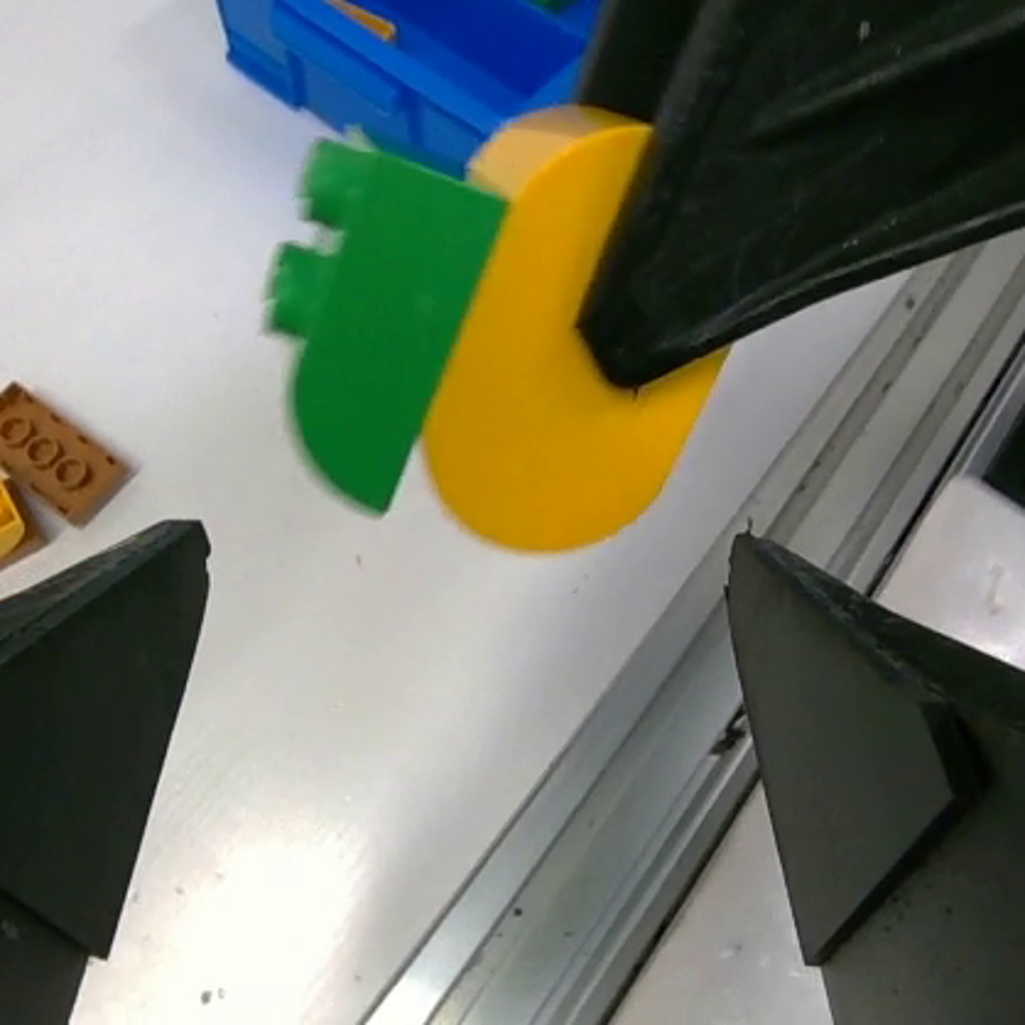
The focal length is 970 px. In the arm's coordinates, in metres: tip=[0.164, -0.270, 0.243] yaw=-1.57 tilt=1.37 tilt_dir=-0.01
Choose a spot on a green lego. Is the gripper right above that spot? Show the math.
Green lego: pixel (371, 300)
Spot straight below the gripper: (461, 552)
Error right in the picture ~ -0.013 m
Error up in the picture ~ 0.016 m
Picture right, in the arm's axes = (cos(yaw), sin(yaw)) = (cos(-1.57), sin(-1.57)) = (0.001, -1.000)
Picture up, in the arm's axes = (-sin(yaw), cos(yaw)) = (1.000, 0.001)
Move = error right * picture right + error up * picture up = -0.013 * (0.001, -1.000) + 0.016 * (1.000, 0.001) = (0.016, 0.013) m
Target = tip + move = (0.164, -0.270) + (0.016, 0.013) = (0.180, -0.257) m
Length of the move = sqrt(0.016**2 + 0.013**2) = 0.021 m
Lined up (within 0.02 m)? 0.021 >= 0.02, so no
